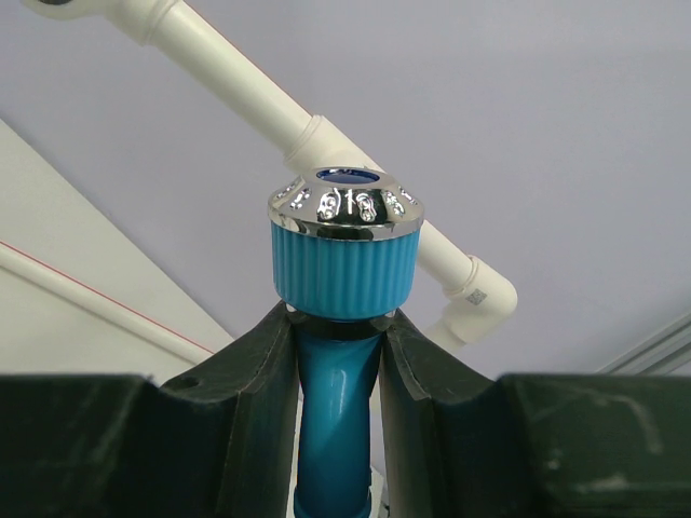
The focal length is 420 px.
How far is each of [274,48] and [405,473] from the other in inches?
21.30

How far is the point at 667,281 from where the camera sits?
49.7cm

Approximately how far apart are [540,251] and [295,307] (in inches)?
19.16

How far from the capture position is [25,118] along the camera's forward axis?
0.625 meters

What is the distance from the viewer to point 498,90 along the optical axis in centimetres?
47.4

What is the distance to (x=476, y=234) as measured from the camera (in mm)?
532

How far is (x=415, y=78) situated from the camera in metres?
0.490

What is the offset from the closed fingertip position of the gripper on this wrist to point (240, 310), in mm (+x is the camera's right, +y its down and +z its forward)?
(-161, 61, 497)

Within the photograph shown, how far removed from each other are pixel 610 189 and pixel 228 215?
0.487m

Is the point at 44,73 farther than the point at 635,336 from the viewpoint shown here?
Yes

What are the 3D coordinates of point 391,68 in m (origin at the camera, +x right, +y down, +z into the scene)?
(0.052, -0.223, 0.493)

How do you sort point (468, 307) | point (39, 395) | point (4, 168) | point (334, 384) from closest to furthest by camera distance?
point (39, 395) → point (334, 384) → point (468, 307) → point (4, 168)

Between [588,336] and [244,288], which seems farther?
[244,288]

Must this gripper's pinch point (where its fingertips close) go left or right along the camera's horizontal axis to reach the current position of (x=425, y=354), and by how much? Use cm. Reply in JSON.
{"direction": "right", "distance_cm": 2.0}

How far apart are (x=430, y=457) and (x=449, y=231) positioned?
1.646 ft

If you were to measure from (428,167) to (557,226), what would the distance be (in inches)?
6.71

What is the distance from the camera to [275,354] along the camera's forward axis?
0.095 meters

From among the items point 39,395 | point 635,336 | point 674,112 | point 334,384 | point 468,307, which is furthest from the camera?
point 635,336

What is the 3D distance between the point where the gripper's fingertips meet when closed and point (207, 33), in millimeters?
144

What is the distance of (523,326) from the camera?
1.824ft

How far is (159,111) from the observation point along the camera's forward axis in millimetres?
576

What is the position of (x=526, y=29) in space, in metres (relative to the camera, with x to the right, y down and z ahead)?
(0.192, -0.246, 0.449)

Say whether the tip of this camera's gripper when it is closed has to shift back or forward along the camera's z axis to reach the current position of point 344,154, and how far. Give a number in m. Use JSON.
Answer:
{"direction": "forward", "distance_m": 0.075}

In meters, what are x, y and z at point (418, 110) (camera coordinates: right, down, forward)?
(0.085, -0.176, 0.500)

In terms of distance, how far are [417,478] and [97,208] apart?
0.710 meters

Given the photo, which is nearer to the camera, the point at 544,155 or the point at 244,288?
the point at 544,155

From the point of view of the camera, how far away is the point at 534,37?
449 mm
